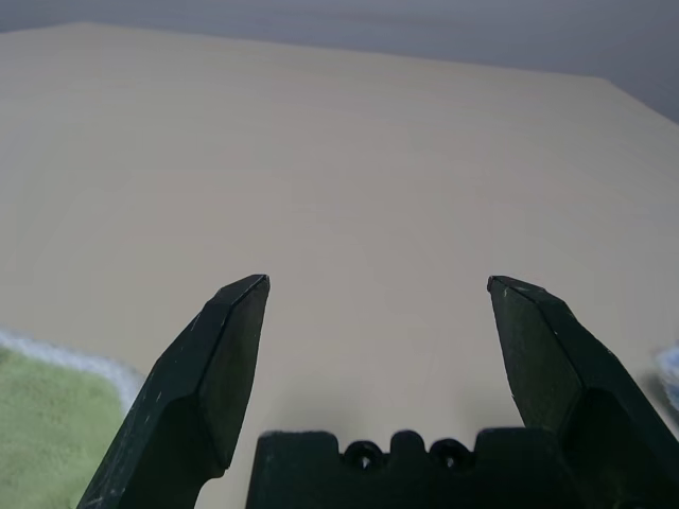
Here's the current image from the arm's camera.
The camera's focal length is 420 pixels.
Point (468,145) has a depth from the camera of 45.3 cm.
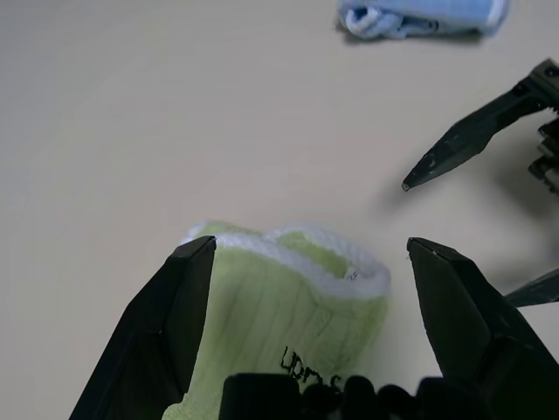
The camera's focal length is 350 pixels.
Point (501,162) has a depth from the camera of 24.4 cm.
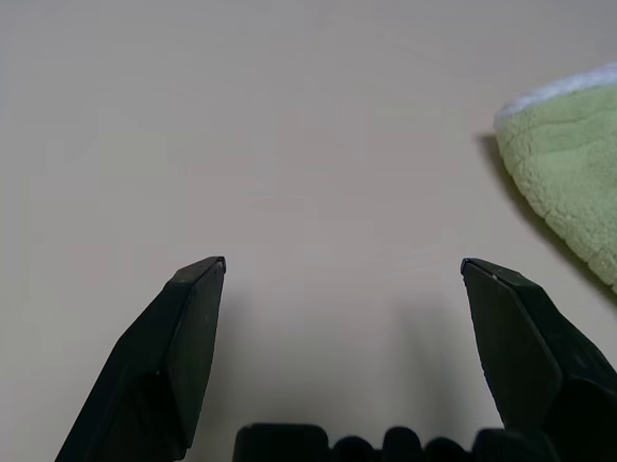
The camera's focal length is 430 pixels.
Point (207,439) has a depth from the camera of 13.2 cm.
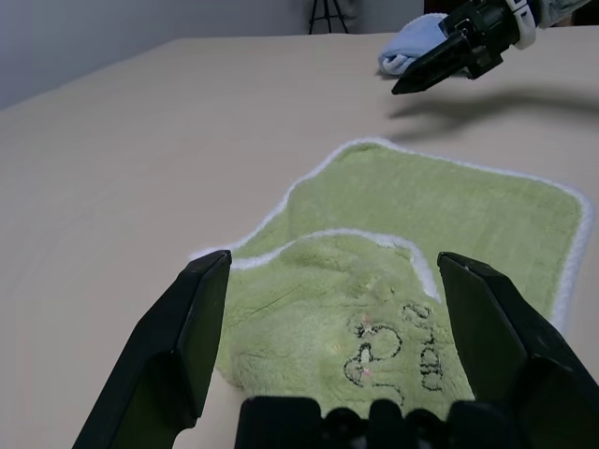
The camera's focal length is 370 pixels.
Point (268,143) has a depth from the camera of 46.9 cm.
